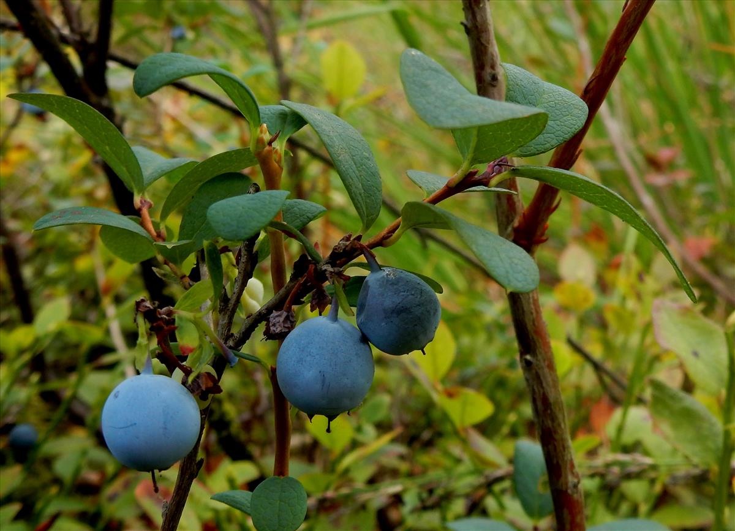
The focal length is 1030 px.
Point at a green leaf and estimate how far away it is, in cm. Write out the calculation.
Position in the image: (604, 203)
Opposite edges: (517, 166), (695, 296)
Apparent size = √((695 - 517)² + (296 - 166)²) = 220 px
Physical size ≈ 2.0 cm
Depth = focal length · physical size / apparent size = 1030 · 2.0 / 220 = 9.4 cm
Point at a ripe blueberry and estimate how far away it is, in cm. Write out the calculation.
Position in the image: (326, 366)
Opposite edges: (320, 413), (333, 300)
Apparent size = √((333 - 320)² + (413 - 300)²) = 114 px
Physical size ≈ 1.0 cm
Depth = focal length · physical size / apparent size = 1030 · 1.0 / 114 = 9.0 cm
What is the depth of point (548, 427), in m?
0.128
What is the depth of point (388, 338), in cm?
9.5
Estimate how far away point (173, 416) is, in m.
0.094
